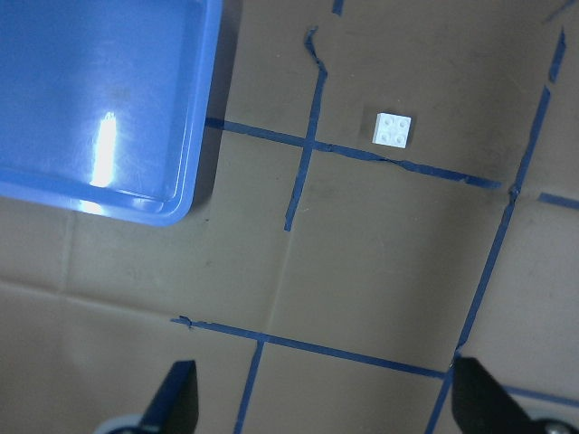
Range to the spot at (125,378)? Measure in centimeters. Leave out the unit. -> 52.8
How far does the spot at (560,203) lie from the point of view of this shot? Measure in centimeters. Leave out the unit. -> 47.5
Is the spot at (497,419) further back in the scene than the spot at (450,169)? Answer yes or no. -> No
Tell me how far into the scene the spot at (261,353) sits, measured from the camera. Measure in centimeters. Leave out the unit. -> 51.8
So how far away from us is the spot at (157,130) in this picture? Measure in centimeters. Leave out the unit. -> 46.1
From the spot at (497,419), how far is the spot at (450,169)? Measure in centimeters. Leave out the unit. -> 39.0
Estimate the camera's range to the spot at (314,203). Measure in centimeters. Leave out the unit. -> 47.7
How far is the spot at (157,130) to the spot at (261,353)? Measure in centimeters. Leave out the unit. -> 29.1
